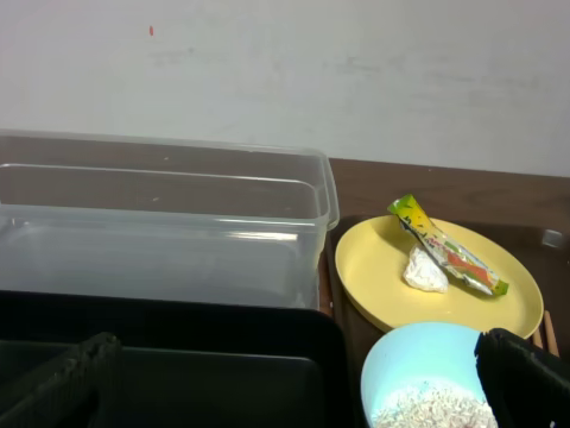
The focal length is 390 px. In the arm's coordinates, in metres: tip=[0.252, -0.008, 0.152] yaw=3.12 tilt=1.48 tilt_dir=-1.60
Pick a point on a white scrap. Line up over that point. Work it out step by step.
White scrap: pixel (426, 272)
Where the gripper would land: below the picture
Offset right in the picture: about 0.132 m
Offset up in the picture: about 0.212 m
Picture right, in the arm's axes = (cos(yaw), sin(yaw)) = (cos(3.12), sin(3.12)) = (-1.000, 0.022)
Picture up, in the arm's axes = (-sin(yaw), cos(yaw)) = (-0.022, -1.000)
Move = offset right * picture right + offset up * picture up = 0.132 * (-1.000, 0.022) + 0.212 * (-0.022, -1.000) = (-0.137, -0.209) m
New position = tip + move = (0.252, -0.008) + (-0.137, -0.209) = (0.115, -0.217) m
Length of the move = sqrt((-0.137)^2 + (-0.209)^2) = 0.250 m
Lined up before moving (within 0.02 m)? 0.250 >= 0.02, so no
